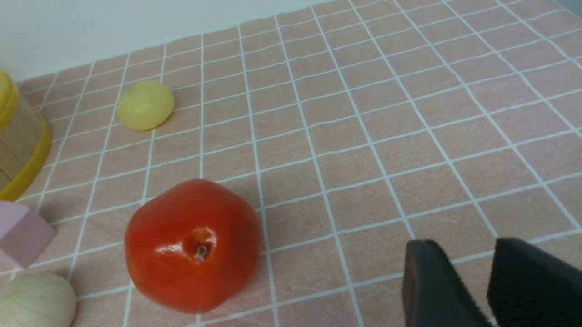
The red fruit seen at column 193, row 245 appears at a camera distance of 213 mm.
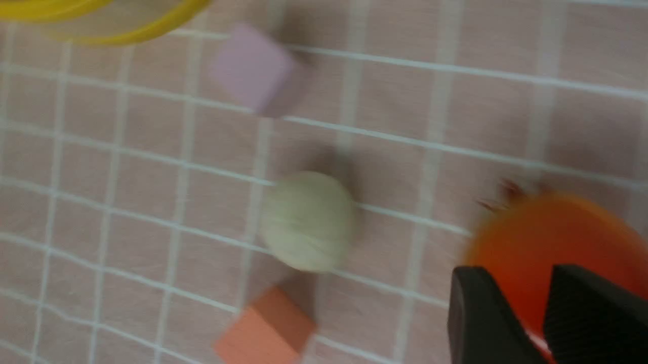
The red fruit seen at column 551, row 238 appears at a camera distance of 173 mm.
